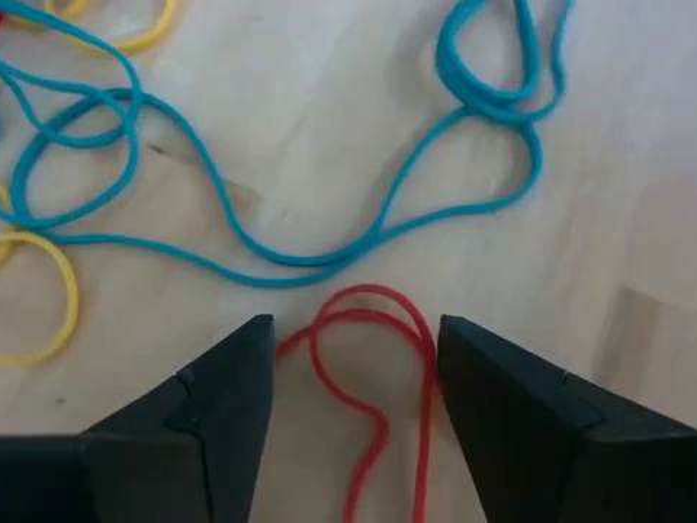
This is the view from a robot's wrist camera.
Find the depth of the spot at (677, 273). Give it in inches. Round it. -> Close to 5 in.
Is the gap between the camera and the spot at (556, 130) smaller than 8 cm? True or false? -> False
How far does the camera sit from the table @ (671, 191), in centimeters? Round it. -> Around 13 cm.
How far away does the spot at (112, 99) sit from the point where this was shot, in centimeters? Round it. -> I'd say 11 cm.
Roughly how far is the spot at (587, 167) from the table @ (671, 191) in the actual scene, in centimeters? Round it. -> The distance is about 2 cm.
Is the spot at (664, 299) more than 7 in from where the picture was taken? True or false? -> False
